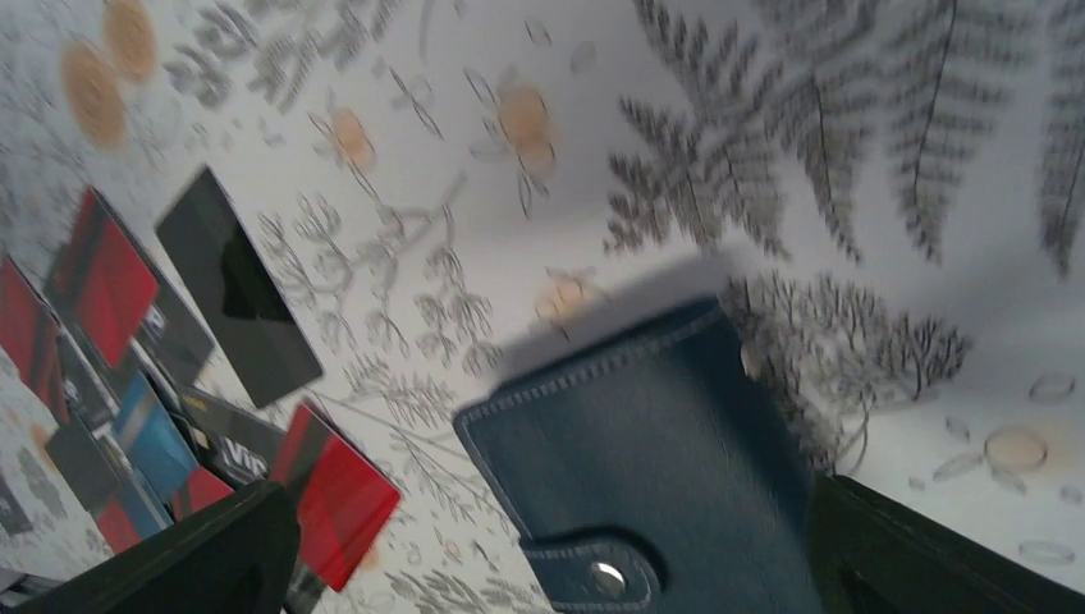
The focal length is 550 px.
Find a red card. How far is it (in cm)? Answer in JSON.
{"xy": [344, 495], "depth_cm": 21.3}
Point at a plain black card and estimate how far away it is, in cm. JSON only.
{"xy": [201, 233], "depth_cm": 20.5}
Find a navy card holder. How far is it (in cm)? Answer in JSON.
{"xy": [631, 444], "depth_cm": 12.0}
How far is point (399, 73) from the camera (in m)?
0.141
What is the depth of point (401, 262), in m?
0.162
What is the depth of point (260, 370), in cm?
21.5
